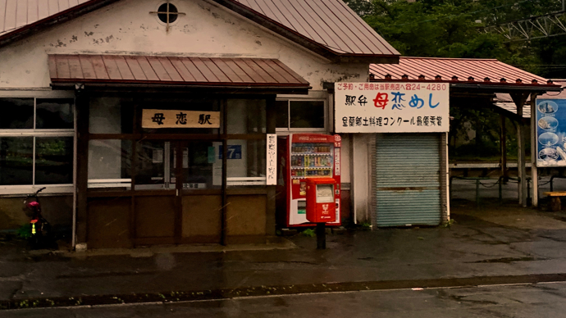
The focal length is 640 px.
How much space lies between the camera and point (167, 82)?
36.8 ft

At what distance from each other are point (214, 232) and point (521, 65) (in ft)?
105

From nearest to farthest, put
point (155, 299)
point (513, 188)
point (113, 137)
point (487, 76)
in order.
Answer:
point (155, 299), point (113, 137), point (487, 76), point (513, 188)

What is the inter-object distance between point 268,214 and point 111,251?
3087 millimetres

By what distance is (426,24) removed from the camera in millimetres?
34454

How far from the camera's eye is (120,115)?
1248 centimetres

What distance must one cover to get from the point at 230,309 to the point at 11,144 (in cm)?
649

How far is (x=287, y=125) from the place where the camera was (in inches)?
554

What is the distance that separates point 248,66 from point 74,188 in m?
4.17

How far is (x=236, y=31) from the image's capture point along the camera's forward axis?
44.2 ft

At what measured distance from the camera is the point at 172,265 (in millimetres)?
10607

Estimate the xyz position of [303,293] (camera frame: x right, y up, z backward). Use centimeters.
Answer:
(30, -194, -926)

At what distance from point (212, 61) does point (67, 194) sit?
398 cm

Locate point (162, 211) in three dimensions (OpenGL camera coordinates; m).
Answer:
(-2.27, -1.00, -11.94)

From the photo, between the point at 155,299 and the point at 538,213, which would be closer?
the point at 155,299

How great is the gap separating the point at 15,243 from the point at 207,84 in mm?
4788

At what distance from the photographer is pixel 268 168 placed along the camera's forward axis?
1255 centimetres

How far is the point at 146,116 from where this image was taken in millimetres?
11661

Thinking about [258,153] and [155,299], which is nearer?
[155,299]

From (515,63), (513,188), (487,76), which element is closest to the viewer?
(487,76)

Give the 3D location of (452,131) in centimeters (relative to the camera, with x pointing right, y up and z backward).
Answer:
(918, 150, -3507)

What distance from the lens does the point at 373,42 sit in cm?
1447

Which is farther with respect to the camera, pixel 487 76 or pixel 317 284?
pixel 487 76
